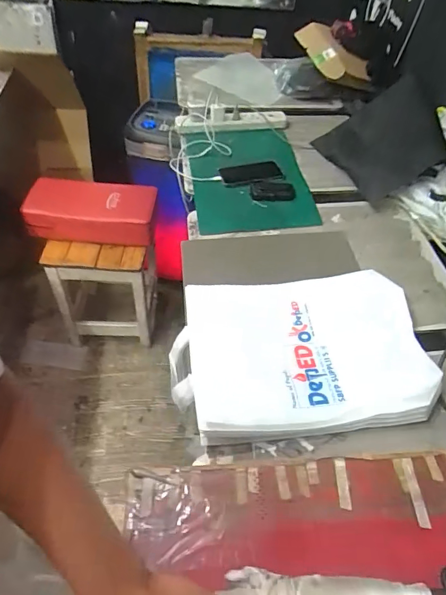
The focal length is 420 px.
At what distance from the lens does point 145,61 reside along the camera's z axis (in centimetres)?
162.1

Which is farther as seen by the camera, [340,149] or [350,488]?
[340,149]

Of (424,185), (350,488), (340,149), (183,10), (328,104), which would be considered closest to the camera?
(350,488)

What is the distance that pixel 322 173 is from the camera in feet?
3.659

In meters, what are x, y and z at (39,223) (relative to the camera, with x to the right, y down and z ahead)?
(-0.565, -0.228, 1.291)

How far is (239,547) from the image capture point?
427 mm

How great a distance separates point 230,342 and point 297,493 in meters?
0.321

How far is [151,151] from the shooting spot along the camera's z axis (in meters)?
1.370

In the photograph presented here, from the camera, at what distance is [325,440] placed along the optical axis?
0.685 meters

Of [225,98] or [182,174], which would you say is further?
[225,98]

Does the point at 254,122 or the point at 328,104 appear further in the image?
the point at 328,104

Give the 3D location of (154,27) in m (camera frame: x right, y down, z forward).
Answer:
(-0.271, -1.060, 1.650)

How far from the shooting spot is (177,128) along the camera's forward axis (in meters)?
1.262

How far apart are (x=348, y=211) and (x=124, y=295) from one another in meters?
1.088

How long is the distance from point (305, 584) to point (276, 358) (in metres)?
0.408

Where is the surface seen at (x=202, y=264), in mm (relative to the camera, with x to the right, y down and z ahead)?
(-49, -78, 1007)

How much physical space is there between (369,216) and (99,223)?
784 millimetres

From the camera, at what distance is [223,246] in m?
0.978

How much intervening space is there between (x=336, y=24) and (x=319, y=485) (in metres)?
1.486

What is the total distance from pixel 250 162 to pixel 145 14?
3.039 feet

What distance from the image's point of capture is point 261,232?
0.972 metres

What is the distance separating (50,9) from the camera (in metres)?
1.546

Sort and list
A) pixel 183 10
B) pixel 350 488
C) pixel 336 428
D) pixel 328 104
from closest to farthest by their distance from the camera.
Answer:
pixel 350 488 → pixel 336 428 → pixel 328 104 → pixel 183 10
